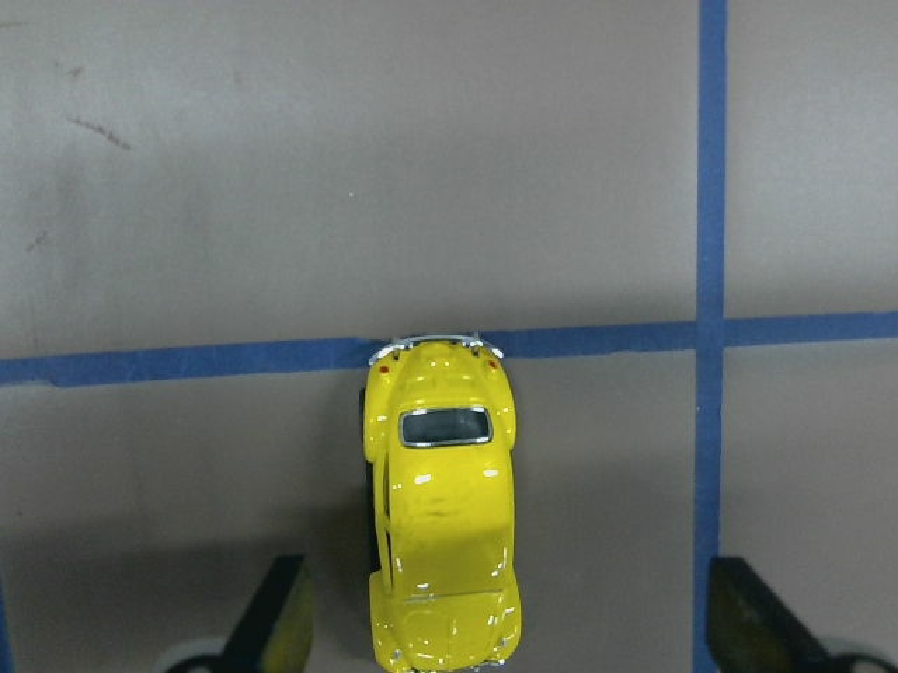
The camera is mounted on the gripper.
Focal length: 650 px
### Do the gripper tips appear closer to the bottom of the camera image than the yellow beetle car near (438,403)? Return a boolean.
True.

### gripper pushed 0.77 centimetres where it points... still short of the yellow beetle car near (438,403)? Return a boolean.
True

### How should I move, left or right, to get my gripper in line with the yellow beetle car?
Left.

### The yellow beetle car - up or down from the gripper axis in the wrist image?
Up.

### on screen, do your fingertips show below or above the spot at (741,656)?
Above.

